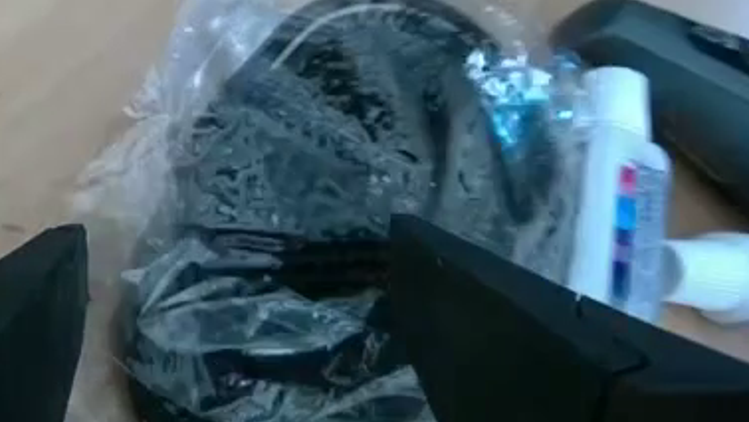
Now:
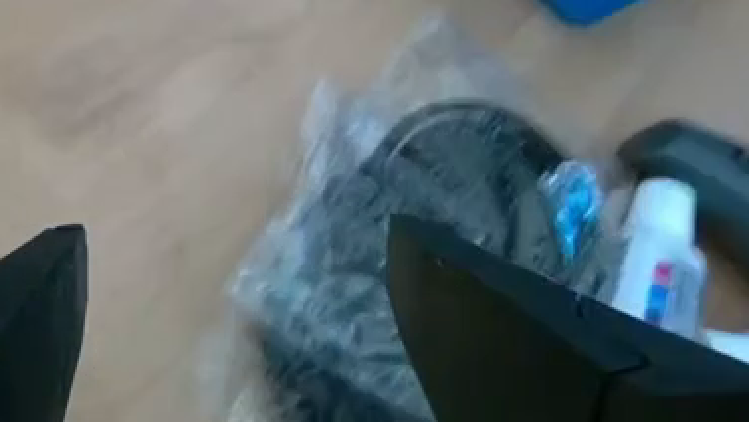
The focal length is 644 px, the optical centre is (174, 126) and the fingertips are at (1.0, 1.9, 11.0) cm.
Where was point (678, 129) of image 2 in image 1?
[620, 7]
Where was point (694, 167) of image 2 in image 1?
[649, 50]
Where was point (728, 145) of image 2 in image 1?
[678, 22]
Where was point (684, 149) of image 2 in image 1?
[631, 30]
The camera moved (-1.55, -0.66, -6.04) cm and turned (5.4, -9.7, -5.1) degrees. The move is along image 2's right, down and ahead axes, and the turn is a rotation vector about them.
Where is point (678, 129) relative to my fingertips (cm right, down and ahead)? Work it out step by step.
Same point in image 1: (620, 7)
Lens distortion: small
Without the rotation = (620, 7) rotated by (-5.4, 9.7, 5.1) degrees = (806, 107)
Shift in x = 806 − 678 = 128 px
Pixels from centre = 806 − 174 = 632 px
Depth = (focal length × move right − pixels from centre × move ahead) ÷ shift = (644 × (-1.55) − 632 × (-6.04)) ÷ 128 = (-998.2 − (-3817.28)) ÷ 128 = 2819.08 ÷ 128 = 22.0 cm
Right of the camera ≈ 17.5 cm
Down from the camera ≈ 0.1 cm
From the fingertips = (right, down, depth) − fingertips = (17.5, 0.1, 22.0) − (1.0, 1.9, 11.0) = (16.5, -1.8, 11.0) cm
Between the fingers? no
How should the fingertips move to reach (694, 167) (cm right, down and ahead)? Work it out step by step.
Same point in image 1: (649, 50)
Lens distortion: small
Without the rotation = (649, 50) rotated by (-5.4, 9.7, 5.1) degrees = (844, 158)
Shift in x = 844 − 694 = 150 px
Pixels from centre = 844 − 174 = 670 px
Depth = (focal length × move right − pixels from centre × move ahead) ÷ shift = (644 × (-1.55) − 670 × (-6.04)) ÷ 150 = (-998.2 − (-4046.8)) ÷ 150 = 3048.6 ÷ 150 = 20.3 cm
Right of the camera ≈ 16.6 cm
Down from the camera ≈ 1.3 cm
From the fingertips = (right, down, depth) − fingertips = (16.6, 1.3, 20.3) − (1.0, 1.9, 11.0) = (15.6, -0.6, 9.3) cm
Between the fingers? no
